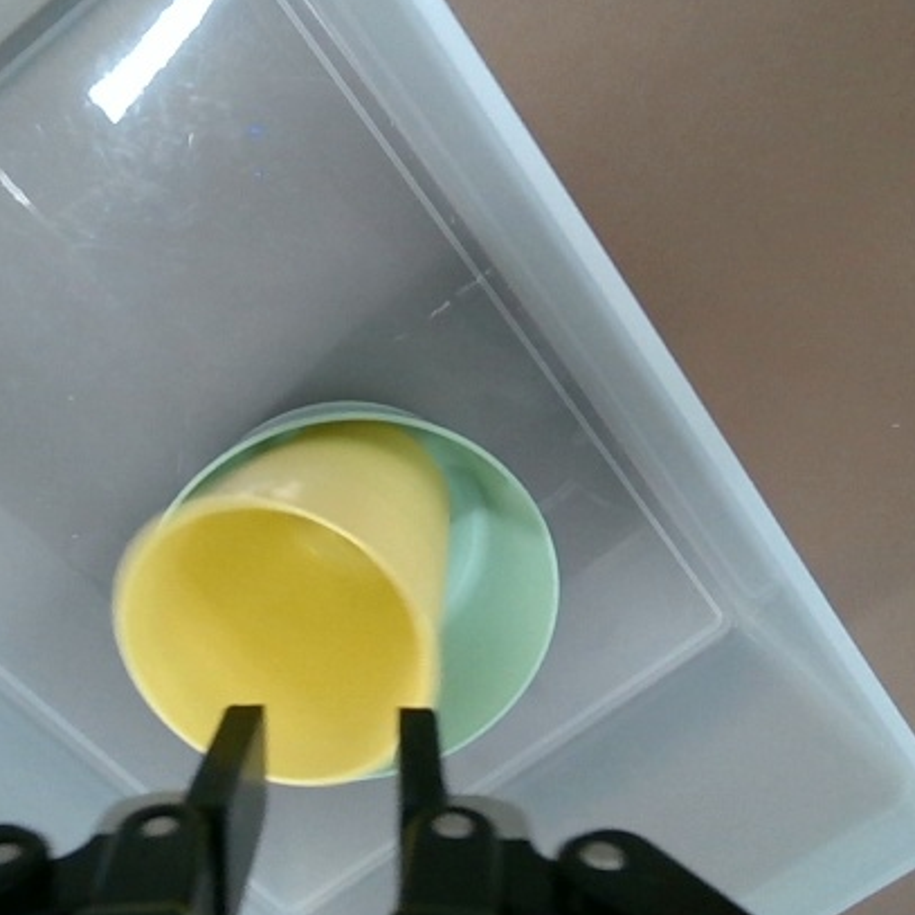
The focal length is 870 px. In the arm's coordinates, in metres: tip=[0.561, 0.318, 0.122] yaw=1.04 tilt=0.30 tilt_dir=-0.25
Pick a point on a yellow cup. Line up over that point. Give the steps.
Yellow cup: at (284, 587)
Going straight down, the gripper lands at: (317, 487)
Gap right in the image ≈ -0.012 m
Gap up in the image ≈ -0.025 m
Image right, in the arm's axes = (cos(yaw), sin(yaw)) = (cos(1.04), sin(1.04)) = (0.506, 0.862)
Image up, in the arm's axes = (-sin(yaw), cos(yaw)) = (-0.862, 0.506)
Move = gap right * image right + gap up * image up = -0.012 * (0.506, 0.862) + (-0.025) * (-0.862, 0.506) = (0.015, -0.023) m
New position = tip + move = (0.561, 0.318) + (0.015, -0.023) = (0.576, 0.295) m
Length of the move = sqrt(0.015^2 + (-0.023)^2) = 0.027 m
Already lined up (within 0.02 m)? 0.027 >= 0.02, so no
